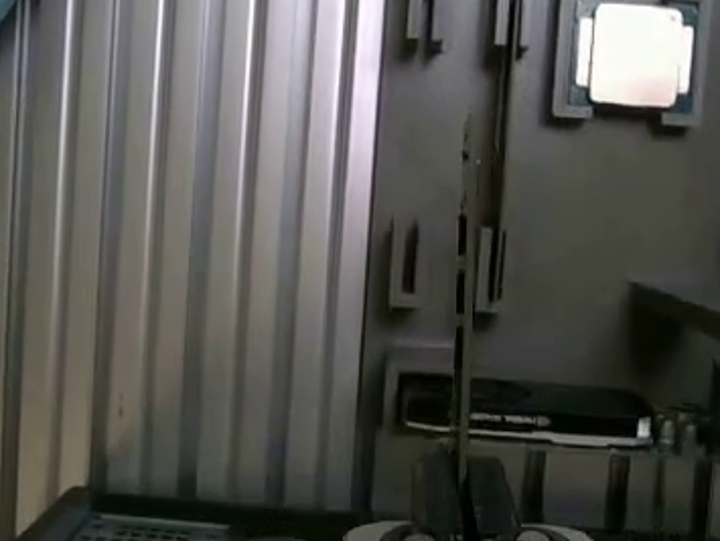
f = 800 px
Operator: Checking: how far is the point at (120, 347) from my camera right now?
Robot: Close to 14.2 inches.
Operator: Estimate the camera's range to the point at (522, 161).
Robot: Around 13.7 inches.
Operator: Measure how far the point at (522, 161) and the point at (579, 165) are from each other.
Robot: That's roughly 1.0 inches.
